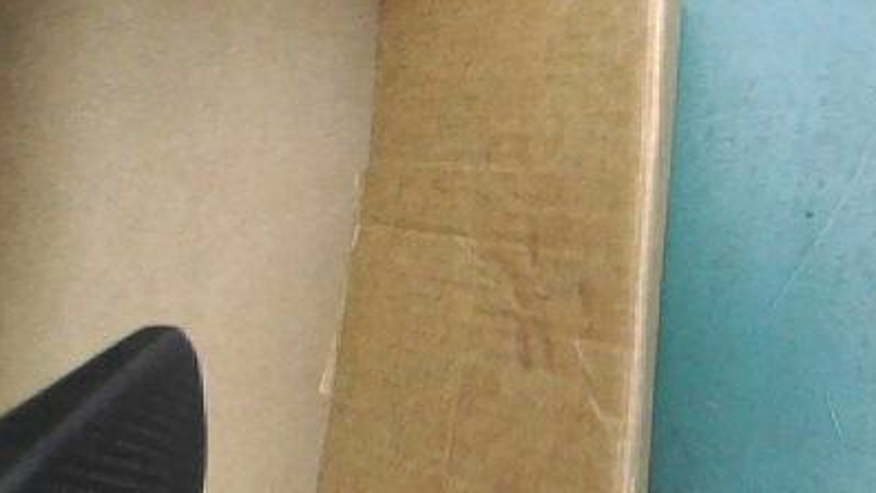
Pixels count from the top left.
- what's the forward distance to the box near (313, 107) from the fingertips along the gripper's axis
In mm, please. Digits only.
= 207
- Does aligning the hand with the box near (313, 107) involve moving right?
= no
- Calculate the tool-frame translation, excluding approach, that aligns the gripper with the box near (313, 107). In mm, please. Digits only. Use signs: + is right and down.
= [-82, 39]
